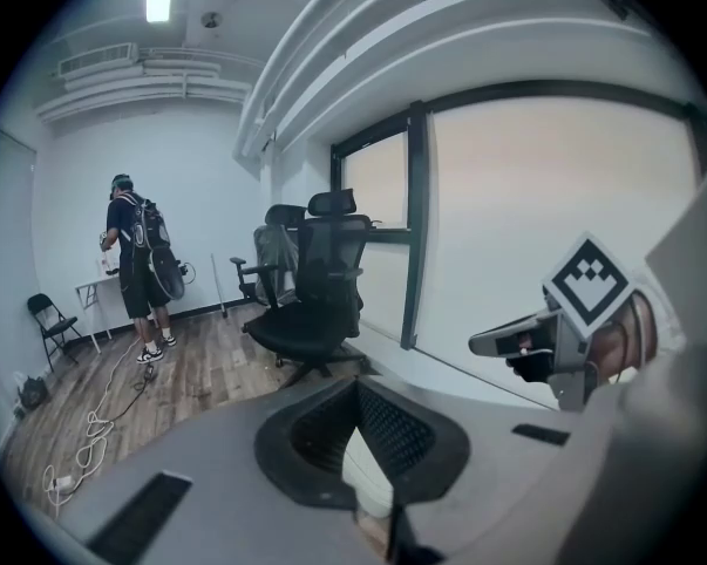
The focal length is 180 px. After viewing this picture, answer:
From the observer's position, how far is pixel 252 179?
79.72 inches

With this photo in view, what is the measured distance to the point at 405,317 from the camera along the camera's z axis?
1212 mm

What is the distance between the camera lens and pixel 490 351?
0.174 metres

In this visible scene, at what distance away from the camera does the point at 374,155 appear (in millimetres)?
1230

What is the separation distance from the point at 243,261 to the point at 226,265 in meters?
1.052

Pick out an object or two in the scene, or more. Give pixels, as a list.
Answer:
- bin (368, 480)

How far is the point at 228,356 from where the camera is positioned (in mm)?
1219

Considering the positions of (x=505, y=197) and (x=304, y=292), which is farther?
(x=304, y=292)

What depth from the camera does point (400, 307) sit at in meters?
1.347

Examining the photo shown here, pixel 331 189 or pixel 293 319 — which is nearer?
pixel 293 319

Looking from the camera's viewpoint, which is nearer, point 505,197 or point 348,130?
point 505,197

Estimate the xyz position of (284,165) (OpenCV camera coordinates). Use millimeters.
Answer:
(-811, -1379, 1791)

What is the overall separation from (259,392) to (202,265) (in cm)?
186.0

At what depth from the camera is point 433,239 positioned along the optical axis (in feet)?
3.480

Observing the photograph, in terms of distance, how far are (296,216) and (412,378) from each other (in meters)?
1.348

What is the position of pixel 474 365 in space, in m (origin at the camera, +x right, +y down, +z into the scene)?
(0.786, 0.536, 0.957)

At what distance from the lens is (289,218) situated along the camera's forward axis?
1204mm

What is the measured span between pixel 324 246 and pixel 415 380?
1010mm
